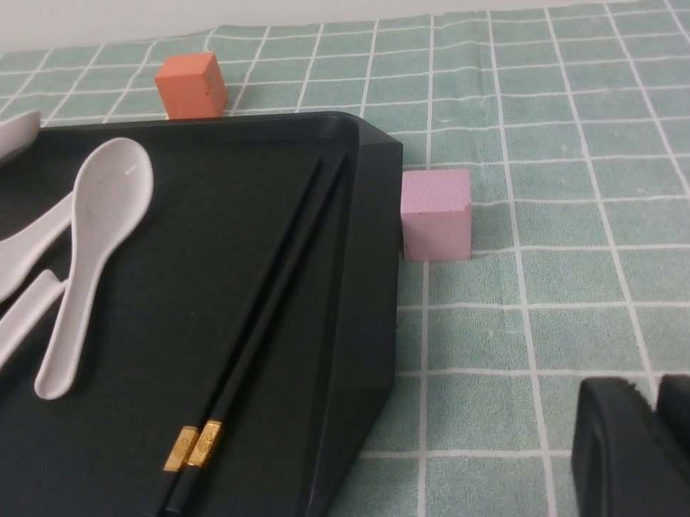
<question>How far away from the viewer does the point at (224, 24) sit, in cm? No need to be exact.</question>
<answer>59 cm from the camera.</answer>
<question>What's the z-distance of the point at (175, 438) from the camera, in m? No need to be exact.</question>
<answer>About 0.27 m from the camera.</answer>
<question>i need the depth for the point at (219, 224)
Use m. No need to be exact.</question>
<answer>The depth is 0.38 m.</answer>
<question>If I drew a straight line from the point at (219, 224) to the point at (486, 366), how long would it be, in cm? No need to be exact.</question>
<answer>Somewhere around 18 cm.</answer>
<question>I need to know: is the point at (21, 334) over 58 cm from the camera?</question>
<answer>no</answer>
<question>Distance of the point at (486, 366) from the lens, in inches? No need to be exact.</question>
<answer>Roughly 11 in from the viewpoint.</answer>
